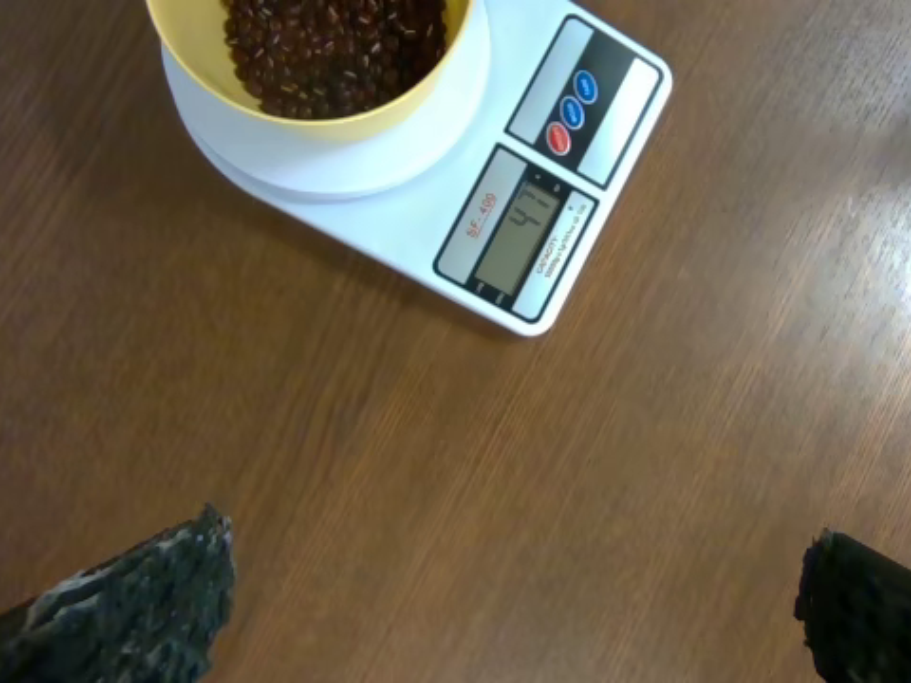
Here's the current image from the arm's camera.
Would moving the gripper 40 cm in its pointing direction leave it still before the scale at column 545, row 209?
No.

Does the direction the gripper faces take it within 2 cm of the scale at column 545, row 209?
Yes.

